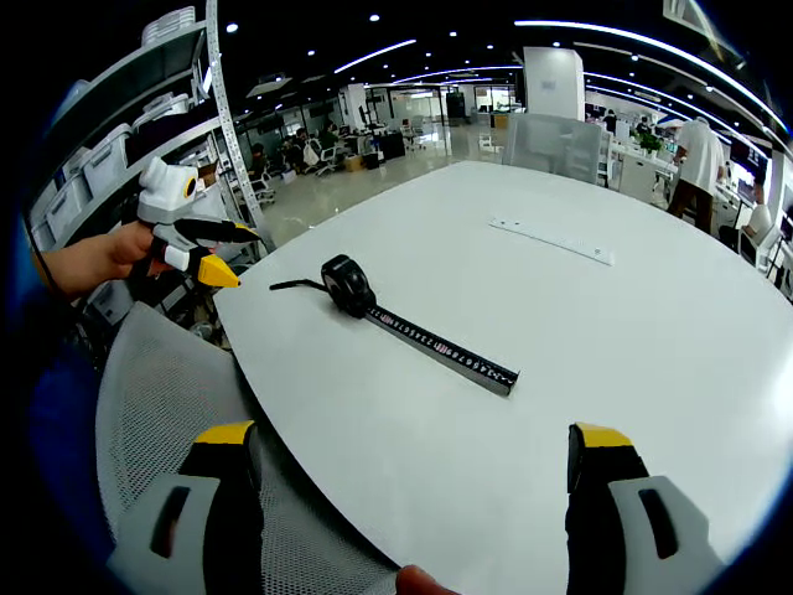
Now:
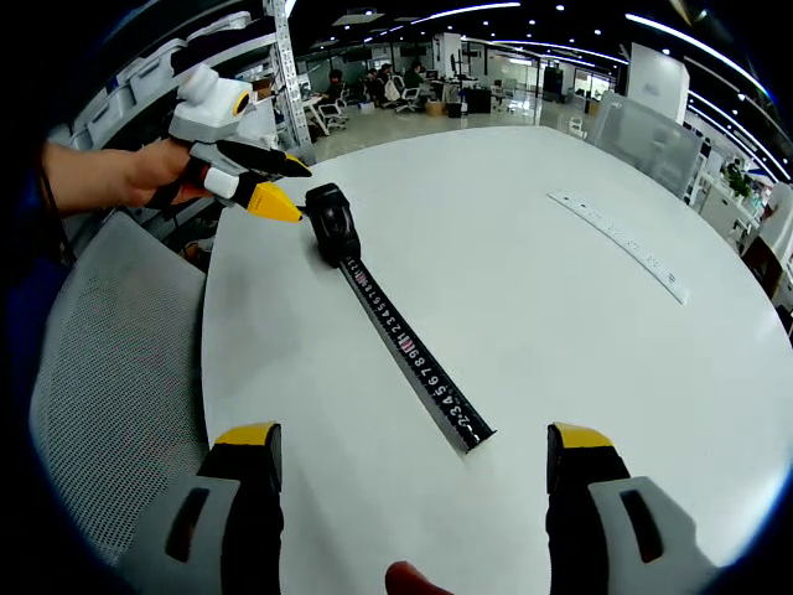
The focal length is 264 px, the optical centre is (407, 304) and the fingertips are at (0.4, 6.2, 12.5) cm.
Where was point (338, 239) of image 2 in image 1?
[360, 296]
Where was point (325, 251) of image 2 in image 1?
[349, 307]
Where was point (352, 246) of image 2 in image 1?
[370, 298]
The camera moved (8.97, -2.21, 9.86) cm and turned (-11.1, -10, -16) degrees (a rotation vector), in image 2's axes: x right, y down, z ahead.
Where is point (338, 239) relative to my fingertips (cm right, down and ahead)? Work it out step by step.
Same point in image 1: (360, 296)
Lens distortion: small
Without the rotation = (360, 296) rotated by (11.1, 10, 16) degrees = (417, 238)
Disparity in x = 417 - 338 = 79 px
Pixels from centre = 417 - 407 = 10 px
Depth = (focal length * move right - pixels from centre * move ahead) / disparity = (264 * 8.97 - 10 * 9.86) / 79 = (2368.08 - 98.6) / 79 = 2269.48 / 79 = 28.7 cm
Right of the camera ~ -7.8 cm
Down from the camera ~ -7.3 cm
From the fingertips = (right, down, depth) - fingertips = (-7.8, -7.3, 28.7) - (0.4, 6.2, 12.5) = (-8.2, -13.5, 16.2) cm
Between the fingers? no
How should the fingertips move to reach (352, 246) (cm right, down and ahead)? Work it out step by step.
Same point in image 1: (370, 298)
Lens distortion: small
Without the rotation = (370, 298) rotated by (11.1, 10, 16) degrees = (426, 243)
Disparity in x = 426 - 352 = 74 px
Pixels from centre = 426 - 407 = 19 px
Depth = (focal length * move right - pixels from centre * move ahead) / disparity = (264 * 8.97 - 19 * 9.86) / 74 = (2368.08 - 187.34) / 74 = 2180.74 / 74 = 29.5 cm
Right of the camera ~ -6.3 cm
Down from the camera ~ -6.7 cm
From the fingertips = (right, down, depth) - fingertips = (-6.3, -6.7, 29.5) - (0.4, 6.2, 12.5) = (-6.7, -12.9, 17.0) cm
Between the fingers? no
